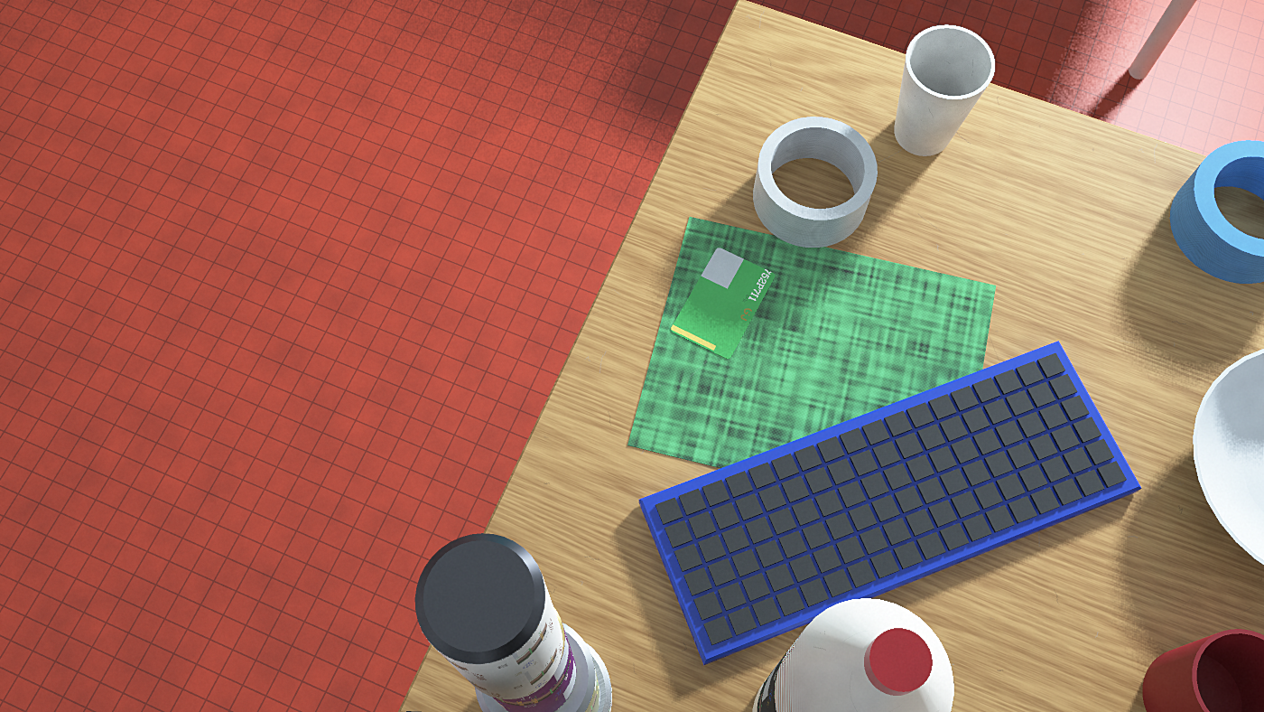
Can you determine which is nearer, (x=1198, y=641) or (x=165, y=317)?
(x=1198, y=641)

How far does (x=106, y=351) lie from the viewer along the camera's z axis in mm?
1636

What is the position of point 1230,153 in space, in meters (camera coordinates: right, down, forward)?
(0.486, -0.165, 0.987)

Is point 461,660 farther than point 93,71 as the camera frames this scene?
No

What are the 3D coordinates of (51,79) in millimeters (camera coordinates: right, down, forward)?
(-861, -410, 1800)

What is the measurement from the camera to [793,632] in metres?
0.892

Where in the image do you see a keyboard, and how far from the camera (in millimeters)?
(884,500), 911 millimeters

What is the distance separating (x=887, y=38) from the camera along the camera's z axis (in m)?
1.821

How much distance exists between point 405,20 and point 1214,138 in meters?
1.203

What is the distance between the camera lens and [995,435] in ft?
3.051

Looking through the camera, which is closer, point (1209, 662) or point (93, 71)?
point (1209, 662)

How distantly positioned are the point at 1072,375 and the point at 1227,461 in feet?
0.432

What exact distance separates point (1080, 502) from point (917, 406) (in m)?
0.139

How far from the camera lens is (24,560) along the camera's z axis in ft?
5.019

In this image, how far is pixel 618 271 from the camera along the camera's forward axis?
3.289ft

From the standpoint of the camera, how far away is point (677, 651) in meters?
0.887

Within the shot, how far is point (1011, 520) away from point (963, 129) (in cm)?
35.1

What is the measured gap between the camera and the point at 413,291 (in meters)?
1.668
